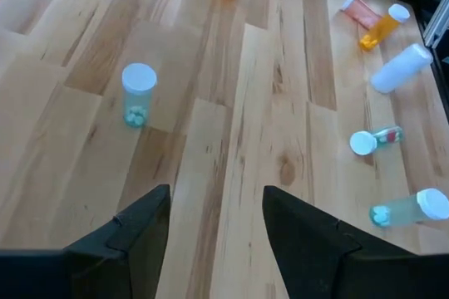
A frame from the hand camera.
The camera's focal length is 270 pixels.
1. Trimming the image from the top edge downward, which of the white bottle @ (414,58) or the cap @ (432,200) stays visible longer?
the cap
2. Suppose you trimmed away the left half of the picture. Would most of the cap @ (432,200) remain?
yes
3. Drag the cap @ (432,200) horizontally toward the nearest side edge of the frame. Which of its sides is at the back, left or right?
left
